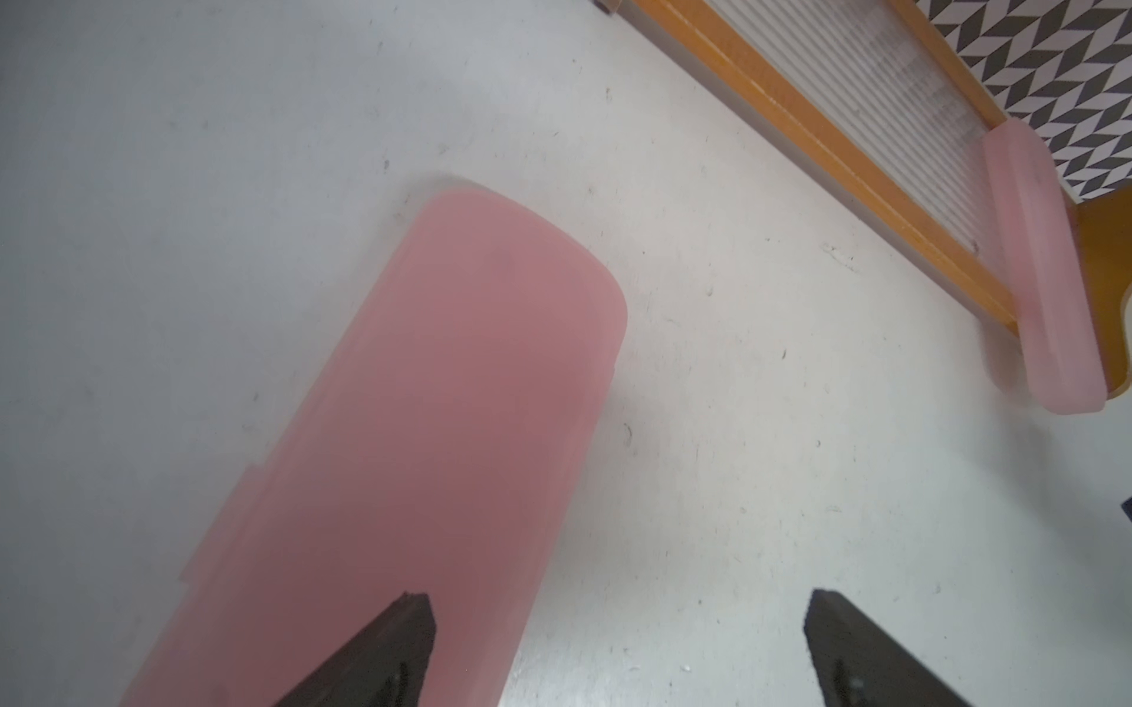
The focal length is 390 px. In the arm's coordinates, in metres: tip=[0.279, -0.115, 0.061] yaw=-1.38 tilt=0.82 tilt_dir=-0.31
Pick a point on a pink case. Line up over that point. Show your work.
Pink case: pixel (410, 489)
Going straight down, the gripper lands at: (543, 568)
Error right in the image ≈ -0.041 m
Error up in the image ≈ 0.023 m
Image right, in the arm's axes = (cos(yaw), sin(yaw)) = (cos(-1.38), sin(-1.38)) = (0.190, -0.982)
Image up, in the arm's axes = (-sin(yaw), cos(yaw)) = (0.982, 0.190)
Move = error right × image right + error up × image up = -0.041 × (0.190, -0.982) + 0.023 × (0.982, 0.190) = (0.015, 0.045) m
Goal = tip + move = (0.279, -0.115) + (0.015, 0.045) = (0.294, -0.070) m
Length of the move = √(0.015² + 0.045²) = 0.047 m
Lined up before moving (within 0.02 m)? 0.047 ≥ 0.02, so no
